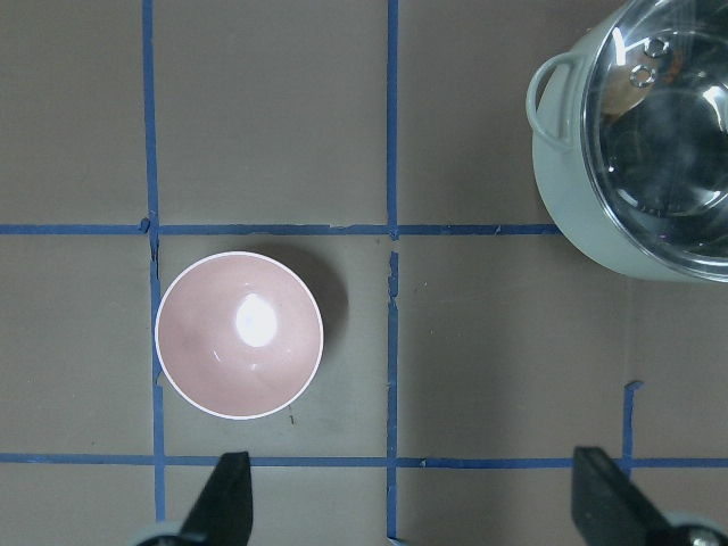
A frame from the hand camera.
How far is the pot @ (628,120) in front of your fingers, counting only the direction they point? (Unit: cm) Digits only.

33.0

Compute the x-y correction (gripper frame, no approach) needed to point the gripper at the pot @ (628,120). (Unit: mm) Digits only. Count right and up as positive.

[218, 159]

